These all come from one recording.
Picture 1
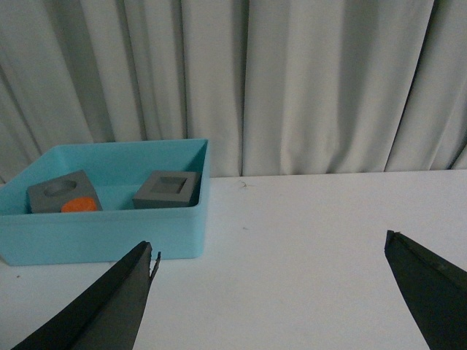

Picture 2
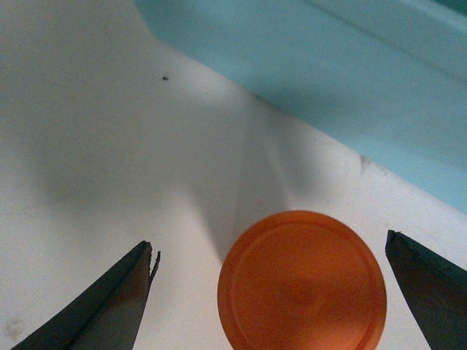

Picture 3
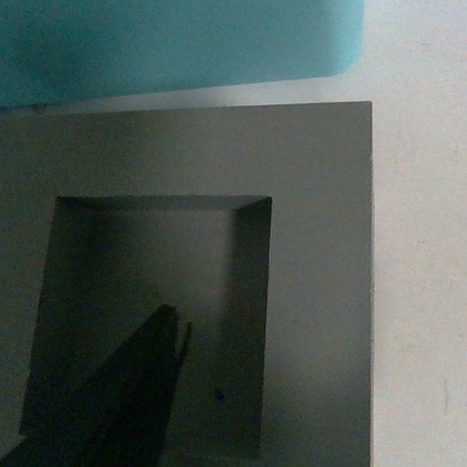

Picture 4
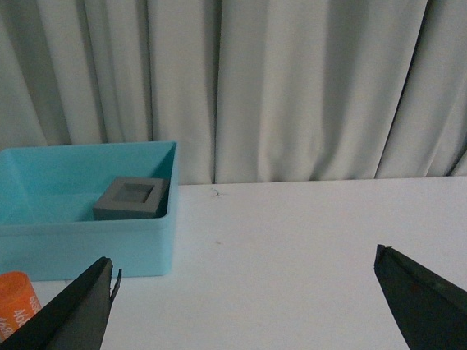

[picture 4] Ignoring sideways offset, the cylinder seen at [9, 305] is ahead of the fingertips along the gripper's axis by 5.6 inches.
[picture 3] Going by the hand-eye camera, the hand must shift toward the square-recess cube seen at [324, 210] up.
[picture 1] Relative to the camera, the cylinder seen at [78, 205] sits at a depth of 17.3 inches.
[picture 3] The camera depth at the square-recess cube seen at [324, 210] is 3.9 inches.
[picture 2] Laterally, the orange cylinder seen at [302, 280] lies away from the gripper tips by 0.5 inches right.
